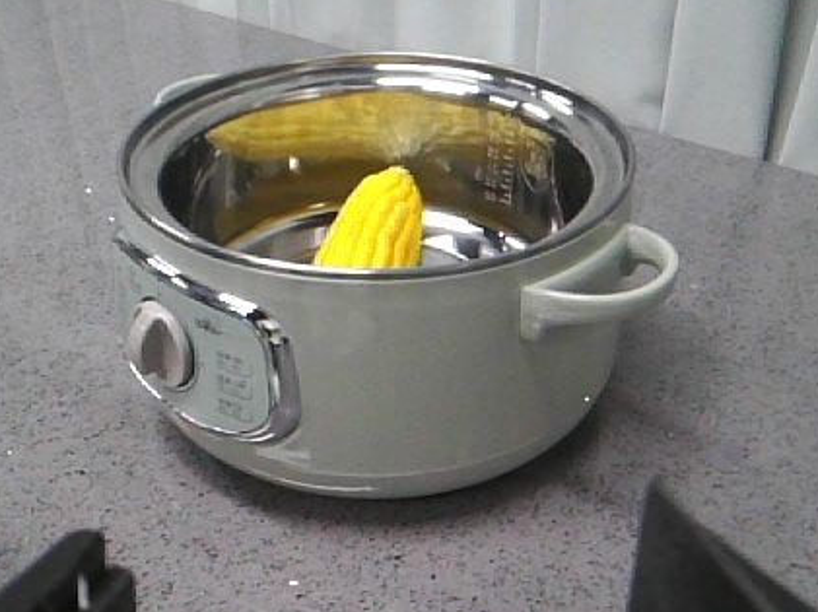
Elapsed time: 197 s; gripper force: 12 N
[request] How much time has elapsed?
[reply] 197 seconds have elapsed.
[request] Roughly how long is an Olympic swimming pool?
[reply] About 50 metres
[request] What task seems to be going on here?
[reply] The robot seems to be putting corn into a cooking pot or taking it out.
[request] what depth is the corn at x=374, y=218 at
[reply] Around 480 mm
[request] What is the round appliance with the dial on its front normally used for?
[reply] It is normally used for cooking food.
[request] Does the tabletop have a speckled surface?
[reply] Yes, the tabletop is grey with small speckles.
